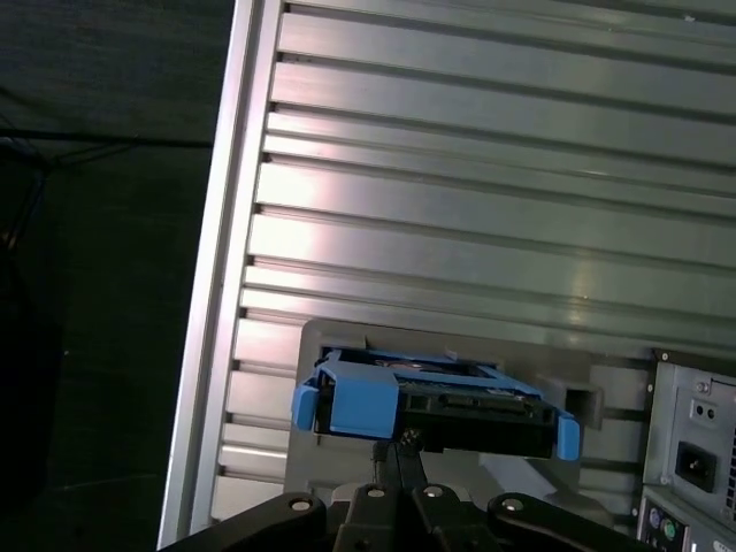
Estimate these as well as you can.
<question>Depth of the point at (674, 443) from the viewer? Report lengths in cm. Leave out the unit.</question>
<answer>32.1</answer>
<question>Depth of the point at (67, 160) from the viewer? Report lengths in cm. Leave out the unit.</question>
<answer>108.4</answer>
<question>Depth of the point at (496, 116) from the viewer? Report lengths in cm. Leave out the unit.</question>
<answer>34.5</answer>
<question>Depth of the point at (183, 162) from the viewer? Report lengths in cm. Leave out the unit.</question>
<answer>113.3</answer>
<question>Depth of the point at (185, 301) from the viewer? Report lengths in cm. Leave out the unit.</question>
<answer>112.8</answer>
